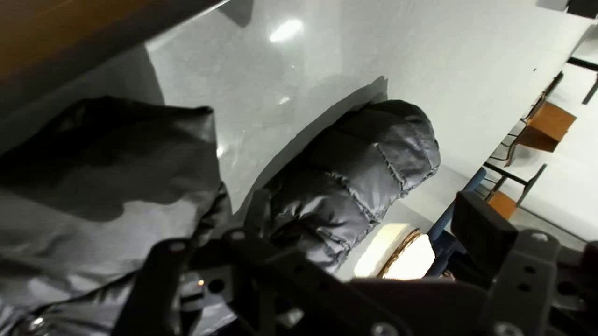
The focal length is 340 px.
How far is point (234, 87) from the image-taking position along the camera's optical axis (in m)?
0.228

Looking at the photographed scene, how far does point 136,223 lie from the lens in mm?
146

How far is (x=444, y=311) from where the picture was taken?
0.085 metres

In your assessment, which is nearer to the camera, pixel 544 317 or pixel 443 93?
pixel 544 317

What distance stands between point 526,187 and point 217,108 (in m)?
4.793

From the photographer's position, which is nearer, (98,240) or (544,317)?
(544,317)

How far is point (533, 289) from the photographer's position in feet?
0.277

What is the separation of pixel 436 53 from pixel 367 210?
269mm

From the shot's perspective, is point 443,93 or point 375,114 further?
point 443,93

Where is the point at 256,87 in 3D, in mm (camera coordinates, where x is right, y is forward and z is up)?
(-31, 242, 57)

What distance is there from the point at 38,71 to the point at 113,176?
6.5cm

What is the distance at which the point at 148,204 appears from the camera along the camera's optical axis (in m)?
0.148

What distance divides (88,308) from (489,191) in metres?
5.276

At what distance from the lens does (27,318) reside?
13.6 cm

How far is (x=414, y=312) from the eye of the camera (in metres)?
0.084

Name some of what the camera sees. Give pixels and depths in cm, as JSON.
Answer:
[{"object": "jacket", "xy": [359, 172], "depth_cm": 29.1}]

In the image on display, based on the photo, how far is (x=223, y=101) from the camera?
8.95 inches

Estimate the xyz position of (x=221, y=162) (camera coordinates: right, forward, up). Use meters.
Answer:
(-0.058, 0.254, 0.004)
